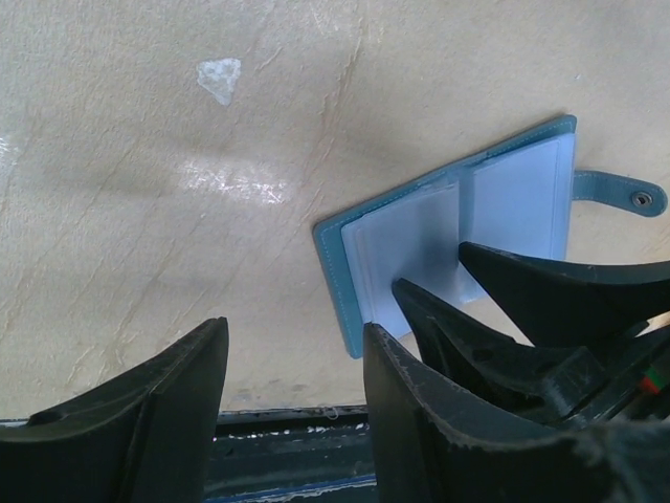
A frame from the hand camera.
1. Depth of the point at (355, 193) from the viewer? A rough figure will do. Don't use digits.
Twenty-two centimetres.
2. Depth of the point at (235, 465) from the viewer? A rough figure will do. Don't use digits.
Twenty-nine centimetres.
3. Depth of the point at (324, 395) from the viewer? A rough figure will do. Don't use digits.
Twenty-nine centimetres.
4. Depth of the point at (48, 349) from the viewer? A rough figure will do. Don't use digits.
Twenty centimetres.
